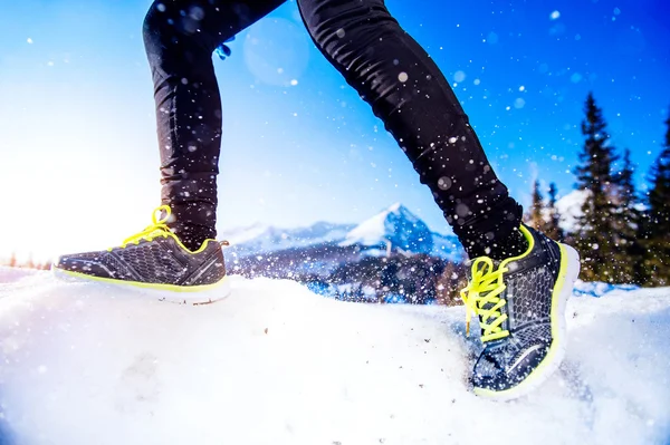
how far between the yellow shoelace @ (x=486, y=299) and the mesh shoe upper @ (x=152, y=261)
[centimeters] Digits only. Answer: 50.1
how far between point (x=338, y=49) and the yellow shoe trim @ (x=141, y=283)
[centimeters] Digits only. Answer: 44.9
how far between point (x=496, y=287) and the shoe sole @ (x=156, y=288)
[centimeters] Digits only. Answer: 50.1
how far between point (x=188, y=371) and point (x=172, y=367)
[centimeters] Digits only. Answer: 1.9
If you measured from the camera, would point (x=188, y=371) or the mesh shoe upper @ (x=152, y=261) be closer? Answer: point (x=188, y=371)
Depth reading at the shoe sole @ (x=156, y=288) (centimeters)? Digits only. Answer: 65.2
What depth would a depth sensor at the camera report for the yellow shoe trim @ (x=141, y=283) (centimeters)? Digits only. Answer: 64.1
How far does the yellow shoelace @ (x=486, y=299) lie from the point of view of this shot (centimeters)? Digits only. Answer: 58.1
